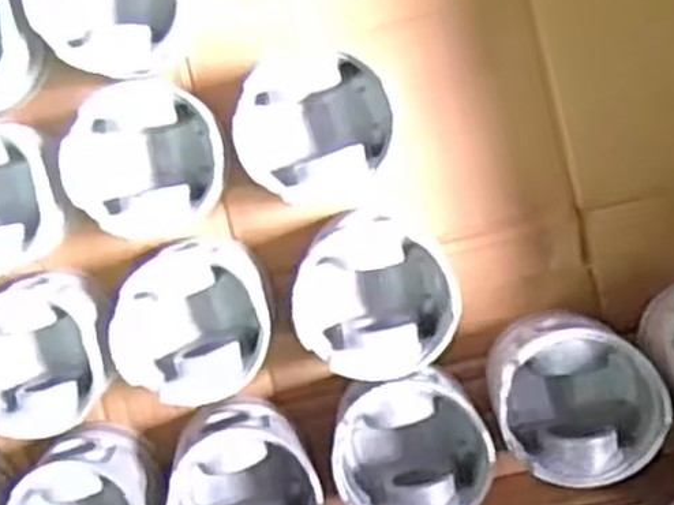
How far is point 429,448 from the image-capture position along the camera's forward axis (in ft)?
2.056

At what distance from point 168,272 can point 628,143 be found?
0.993ft

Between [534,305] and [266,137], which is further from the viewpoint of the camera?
[534,305]

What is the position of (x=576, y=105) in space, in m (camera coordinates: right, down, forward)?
(0.151, -0.093, 0.619)

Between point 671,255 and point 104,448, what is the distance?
0.382m

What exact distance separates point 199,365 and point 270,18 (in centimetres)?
23.0

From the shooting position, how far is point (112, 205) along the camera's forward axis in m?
0.579

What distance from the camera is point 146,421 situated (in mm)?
645

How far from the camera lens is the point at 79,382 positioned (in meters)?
0.576

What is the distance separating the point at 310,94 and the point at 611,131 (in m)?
0.194

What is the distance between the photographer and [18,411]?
1.932ft

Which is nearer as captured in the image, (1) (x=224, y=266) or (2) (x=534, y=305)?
(1) (x=224, y=266)

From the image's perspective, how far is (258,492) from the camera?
0.622 m

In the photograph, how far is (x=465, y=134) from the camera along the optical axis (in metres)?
0.621

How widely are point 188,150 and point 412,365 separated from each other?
0.195 m

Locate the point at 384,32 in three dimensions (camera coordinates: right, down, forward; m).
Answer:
(0.030, -0.143, 0.621)

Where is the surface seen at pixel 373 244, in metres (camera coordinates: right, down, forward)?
(0.021, -0.005, 0.567)

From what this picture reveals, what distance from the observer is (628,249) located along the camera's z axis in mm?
632

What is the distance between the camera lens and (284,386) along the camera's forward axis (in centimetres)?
66.2

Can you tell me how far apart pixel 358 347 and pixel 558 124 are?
0.638 ft
